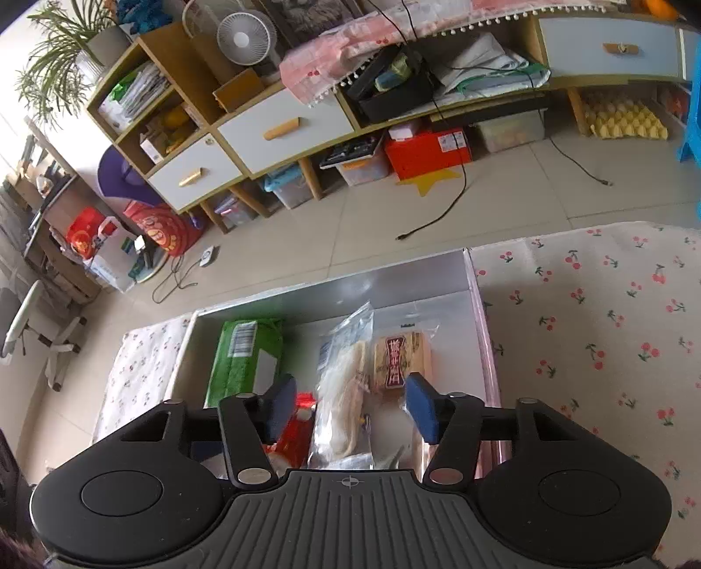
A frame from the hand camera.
Give the depth of the box at (394, 280) relative to the camera. A rough figure will do.
~24 centimetres
Relative to the camera, is the spot at pixel (559, 270) nearer than the cherry-print cloth at (591, 328)? Write 1 for yes and 0 for no.
0
How much distance lies between the spot at pixel (82, 285) and the box at (394, 280), point to point? A rough figure will do.
~252 centimetres
What depth does the camera see the spot at pixel (292, 187) at? A rough figure will do.
~104 centimetres
